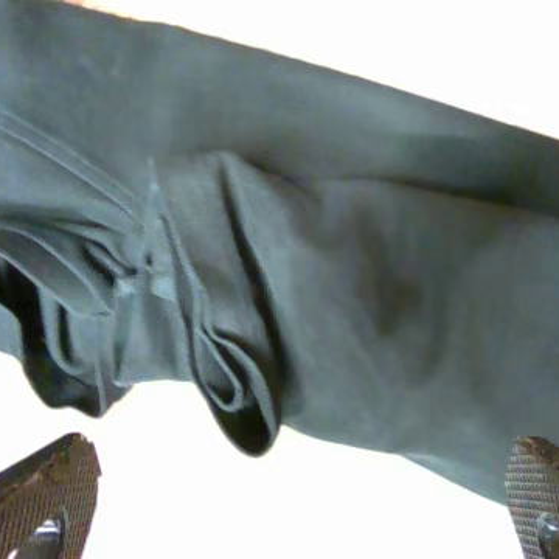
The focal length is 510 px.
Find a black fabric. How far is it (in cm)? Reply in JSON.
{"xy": [210, 216], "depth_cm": 17.6}
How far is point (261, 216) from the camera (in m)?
0.176
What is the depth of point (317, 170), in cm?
22.9
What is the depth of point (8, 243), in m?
0.213
